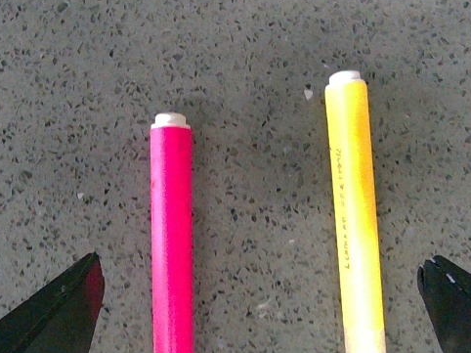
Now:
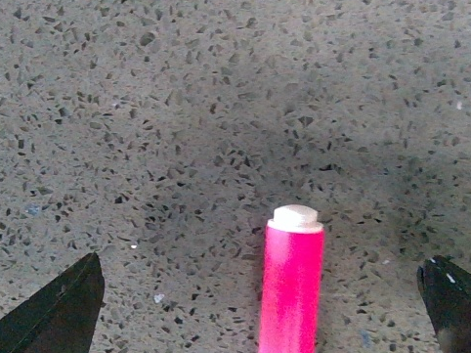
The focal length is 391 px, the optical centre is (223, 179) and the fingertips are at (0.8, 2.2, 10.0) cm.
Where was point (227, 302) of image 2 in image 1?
[130, 193]
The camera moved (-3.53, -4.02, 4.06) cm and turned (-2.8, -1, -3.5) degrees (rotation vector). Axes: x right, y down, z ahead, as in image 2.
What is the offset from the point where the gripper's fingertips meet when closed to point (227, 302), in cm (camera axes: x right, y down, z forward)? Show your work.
In image 1: (130, 193)
Lens distortion: small
Corrected for the turn = (130, 193) rotated by (2.8, 1, 3.5) degrees = (137, 168)
Shift in y = 168 - 302 = -134 px
Pixels from centre = 168 - 179 = -11 px
Depth = (focal length * move down - pixels from centre * move ahead) / shift = (391 * (-4.02) - (-11) * 4.06) / (-134) = (-1571.82 - (-44.66)) / (-134) = -1527.16 / (-134) = 11.4 cm
Right of the camera = (x - centre x) * depth / focal length = (227 - 223) * 11.4 / 391 = 0.1 cm
Down from the camera = (y - centre y) * depth / focal length = (302 - 179) * 11.4 / 391 = 3.6 cm
From the fingertips = (right, down, depth) - fingertips = (0.1, 3.6, 11.4) - (0.8, 2.2, 10.0) = (-0.7, 1.4, 1.4) cm
Is that point where the fingertips would close? no
